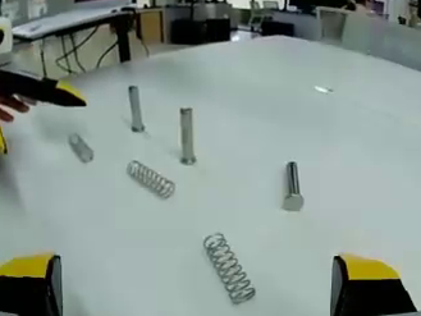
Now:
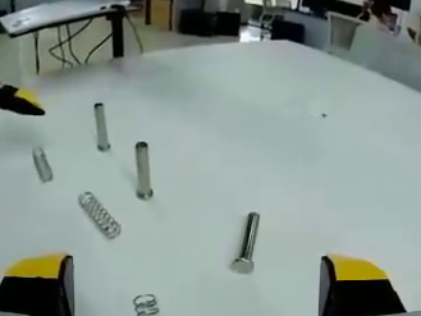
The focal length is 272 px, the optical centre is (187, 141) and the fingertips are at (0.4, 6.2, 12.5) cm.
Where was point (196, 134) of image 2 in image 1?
[221, 113]
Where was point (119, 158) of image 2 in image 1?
[155, 137]
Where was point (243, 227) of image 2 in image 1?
[285, 174]
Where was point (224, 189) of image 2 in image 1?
[258, 150]
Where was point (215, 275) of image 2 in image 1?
[271, 214]
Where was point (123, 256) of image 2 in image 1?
[181, 210]
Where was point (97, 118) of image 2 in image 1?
[131, 101]
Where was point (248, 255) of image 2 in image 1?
[297, 192]
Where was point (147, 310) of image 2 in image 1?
[219, 247]
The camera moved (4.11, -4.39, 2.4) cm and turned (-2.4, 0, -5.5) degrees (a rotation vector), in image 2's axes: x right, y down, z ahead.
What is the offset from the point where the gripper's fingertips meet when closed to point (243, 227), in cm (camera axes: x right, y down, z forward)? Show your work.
Match in image 1: (285, 174)
Lens distortion: small
With the camera's turn undone = (285, 174) rotated by (2.4, 0, 5.5) degrees = (281, 172)
Shift in y = 172 - 227 = -55 px
Pixels from centre = 172 - 141 = 31 px
Depth = (focal length × move down - pixels from centre × move ahead) / shift = (272 × (-4.39) - 31 × 2.4) / (-55) = (-1194.08 - 74.4) / (-55) = -1268.48 / (-55) = 23.1 cm
Right of the camera ≈ 5.0 cm
Down from the camera ≈ 7.7 cm
Offset = (right, down, depth) - fingertips = (5.0, 7.7, 23.1) - (0.4, 6.2, 12.5) = (4.6, 1.5, 10.6) cm
Between the fingers? no
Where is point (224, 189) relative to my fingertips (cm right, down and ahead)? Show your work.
Match in image 1: (258, 150)
Lens distortion: small
With the camera's turn undone = (258, 150) rotated by (2.4, 0, 5.5) degrees = (257, 145)
Shift in y = 145 - 189 = -44 px
Pixels from centre = 145 - 141 = 4 px
Depth = (focal length × move down - pixels from centre × move ahead) / shift = (272 × (-4.39) - 4 × 2.4) / (-44) = (-1194.08 - 9.6) / (-44) = -1203.68 / (-44) = 27.4 cm
Right of the camera = (x - centre x) × depth / focal length = (224 - 187) × 27.4 / 272 = 3.7 cm
Down from the camera = (y - centre y) × depth / focal length = (189 - 141) × 27.4 / 272 = 4.8 cm
Offset = (right, down, depth) - fingertips = (3.7, 4.8, 27.4) - (0.4, 6.2, 12.5) = (3.3, -1.4, 14.9) cm
Between the fingers? no
